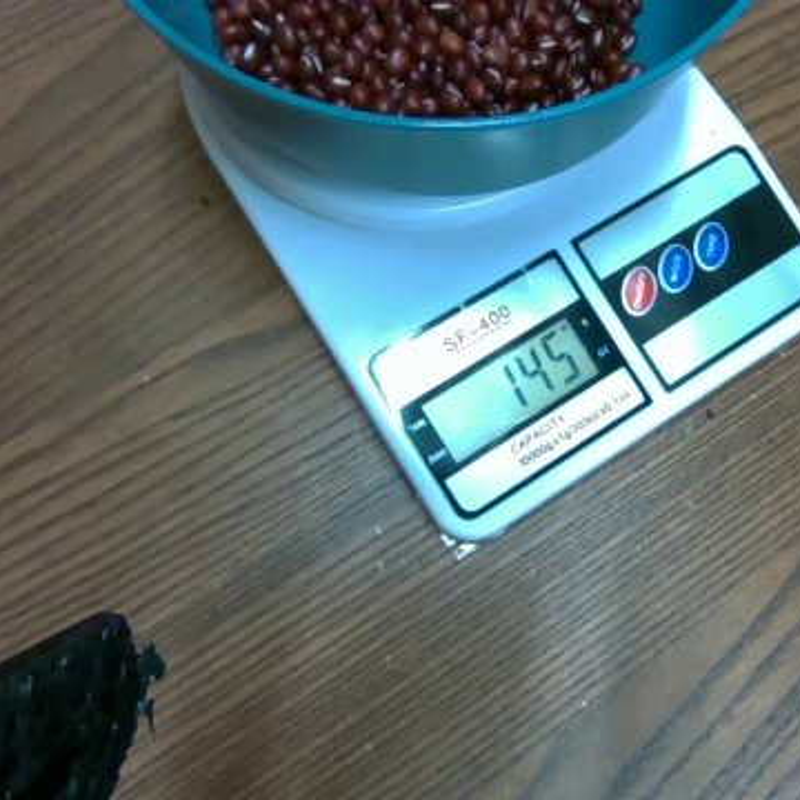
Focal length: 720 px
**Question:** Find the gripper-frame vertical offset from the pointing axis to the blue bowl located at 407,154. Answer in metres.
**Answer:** up by 0.052

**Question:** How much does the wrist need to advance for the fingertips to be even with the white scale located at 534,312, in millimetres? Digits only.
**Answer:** 139

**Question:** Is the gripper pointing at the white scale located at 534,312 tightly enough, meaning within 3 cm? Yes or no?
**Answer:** Yes

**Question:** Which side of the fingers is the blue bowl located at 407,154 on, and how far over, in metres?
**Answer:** left by 0.018

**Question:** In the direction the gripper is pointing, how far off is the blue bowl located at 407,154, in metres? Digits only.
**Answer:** 0.091

